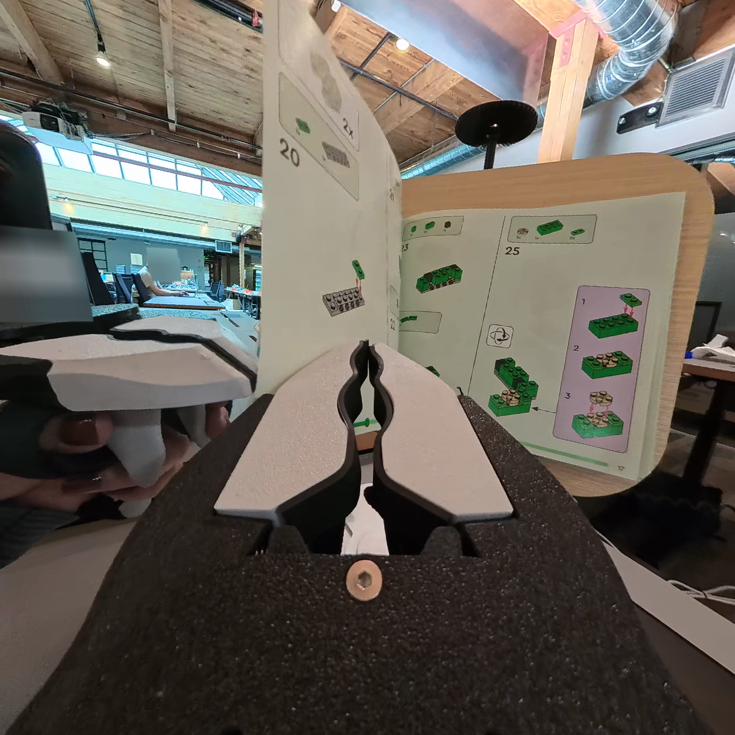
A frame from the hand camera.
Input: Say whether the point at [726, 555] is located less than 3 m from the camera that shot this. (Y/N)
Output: Y.
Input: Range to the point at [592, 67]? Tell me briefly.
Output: It's 2.41 m away.
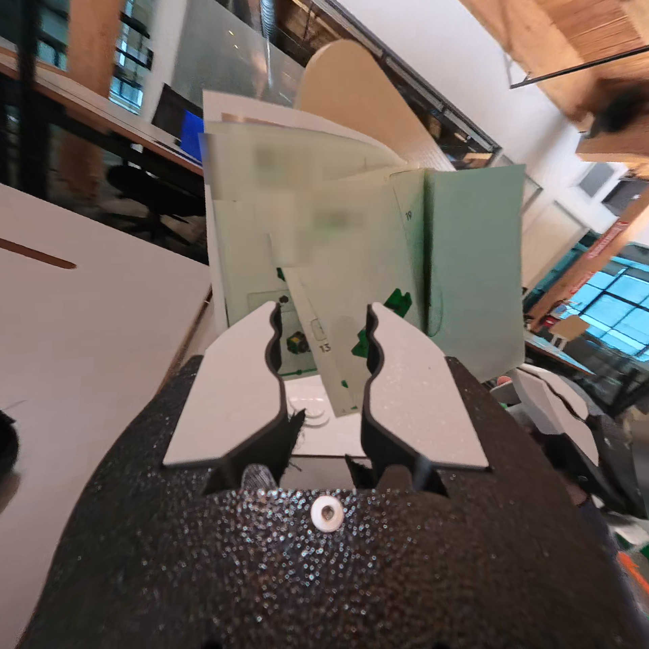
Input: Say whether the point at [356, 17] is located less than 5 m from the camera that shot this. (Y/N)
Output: Y.
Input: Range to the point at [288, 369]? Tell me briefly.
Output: It's 0.23 m away.
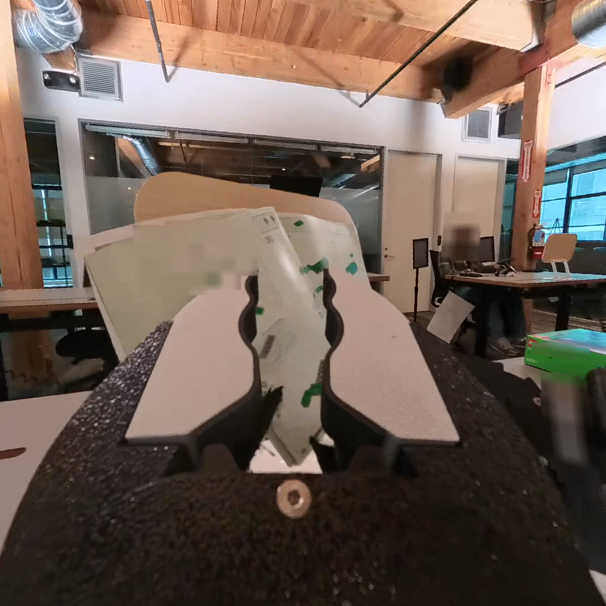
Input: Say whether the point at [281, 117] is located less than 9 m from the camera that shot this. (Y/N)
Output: Y.
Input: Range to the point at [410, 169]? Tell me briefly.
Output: It's 4.41 m away.
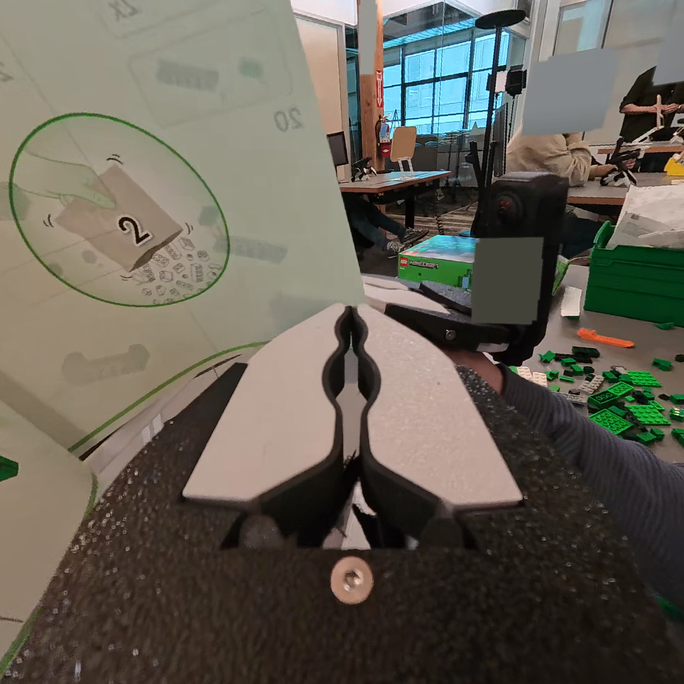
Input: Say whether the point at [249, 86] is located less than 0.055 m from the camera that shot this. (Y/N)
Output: N.
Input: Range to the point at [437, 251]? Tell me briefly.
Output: It's 0.80 m away.
